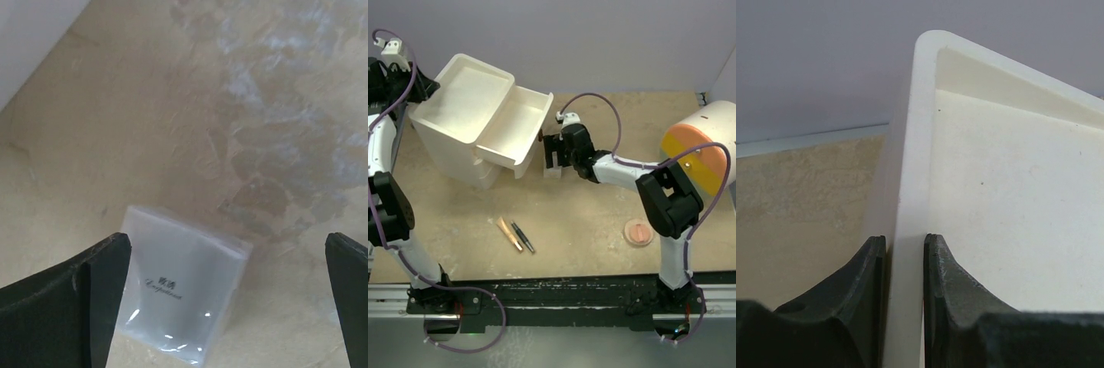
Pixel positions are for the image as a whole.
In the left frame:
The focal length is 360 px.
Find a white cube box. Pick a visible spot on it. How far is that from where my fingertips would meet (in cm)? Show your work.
Where the fingertips would meet: at (227, 240), depth: about 15.0 cm
White cube box: at (180, 286), depth: about 15.5 cm
Forward = object depth - fingertip depth = 15.5 - 15.0 = 0.5 cm
Right of the fingertips: about -2.0 cm
Down from the fingertips: about 2.0 cm
Distance = sqrt(forward^2 + right^2 + down^2) = sqrt(0.5^2 + (-2.0)^2 + 2.0^2) = 2.9 cm
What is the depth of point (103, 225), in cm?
21.2
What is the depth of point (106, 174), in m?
0.213
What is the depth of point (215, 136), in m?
0.205
